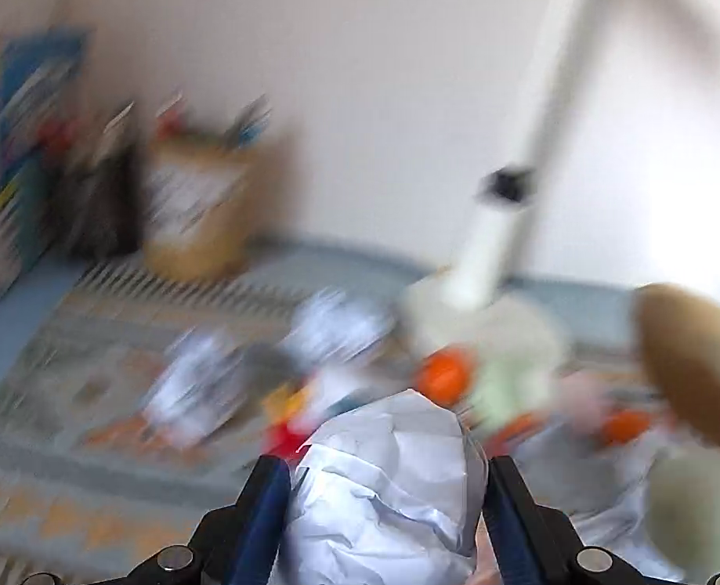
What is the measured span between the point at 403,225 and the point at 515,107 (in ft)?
0.53

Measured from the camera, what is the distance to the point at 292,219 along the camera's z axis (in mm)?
466

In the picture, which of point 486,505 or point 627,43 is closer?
point 486,505

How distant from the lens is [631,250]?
0.50 meters

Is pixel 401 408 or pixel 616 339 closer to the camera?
pixel 401 408

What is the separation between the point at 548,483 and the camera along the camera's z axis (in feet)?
0.91

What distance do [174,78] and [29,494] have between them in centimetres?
35.3

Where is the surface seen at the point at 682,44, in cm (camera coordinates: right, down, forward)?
(32.8, -27.2, 37.0)

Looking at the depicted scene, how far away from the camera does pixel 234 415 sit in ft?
0.92

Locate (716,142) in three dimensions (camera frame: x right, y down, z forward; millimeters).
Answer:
(406, -187, 425)

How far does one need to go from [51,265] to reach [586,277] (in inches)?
22.05

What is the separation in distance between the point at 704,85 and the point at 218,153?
497 mm

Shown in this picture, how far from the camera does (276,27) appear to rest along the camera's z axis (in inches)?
14.57

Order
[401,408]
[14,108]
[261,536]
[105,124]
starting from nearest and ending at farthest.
1. [261,536]
2. [401,408]
3. [14,108]
4. [105,124]

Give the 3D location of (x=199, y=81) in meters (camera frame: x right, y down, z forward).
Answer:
(-0.145, -0.193, 0.388)

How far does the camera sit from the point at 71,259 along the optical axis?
1.259ft

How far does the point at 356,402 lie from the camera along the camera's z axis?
0.26 metres

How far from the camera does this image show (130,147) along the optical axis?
14.70 inches

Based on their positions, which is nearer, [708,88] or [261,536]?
[261,536]

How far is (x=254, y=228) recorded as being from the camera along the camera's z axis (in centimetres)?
46.8

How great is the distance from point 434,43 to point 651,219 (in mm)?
315

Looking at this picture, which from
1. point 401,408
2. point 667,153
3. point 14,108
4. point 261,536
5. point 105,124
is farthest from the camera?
point 667,153

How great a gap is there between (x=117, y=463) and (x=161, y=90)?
1.062 feet
